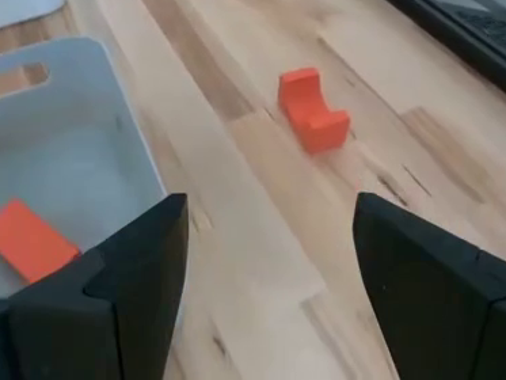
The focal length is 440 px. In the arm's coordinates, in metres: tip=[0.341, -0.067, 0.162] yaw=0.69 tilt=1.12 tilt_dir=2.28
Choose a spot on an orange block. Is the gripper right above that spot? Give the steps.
Orange block: at (320, 126)
Spot straight below the gripper: below the image
Error right in the image ≈ 0.046 m
Error up in the image ≈ 0.158 m
Image right, in the arm's axes = (cos(yaw), sin(yaw)) = (cos(0.69), sin(0.69)) = (0.771, 0.637)
Image up, in the arm's axes = (-sin(yaw), cos(yaw)) = (-0.637, 0.771)
Move = error right × image right + error up × image up = 0.046 × (0.771, 0.637) + 0.158 × (-0.637, 0.771) = (-0.065, 0.151) m
New position = tip + move = (0.341, -0.067) + (-0.065, 0.151) = (0.276, 0.084) m
Length of the move = √((-0.065)² + 0.151²) = 0.164 m
Lined up (within 0.02 m)? 0.164 ≥ 0.02, so no
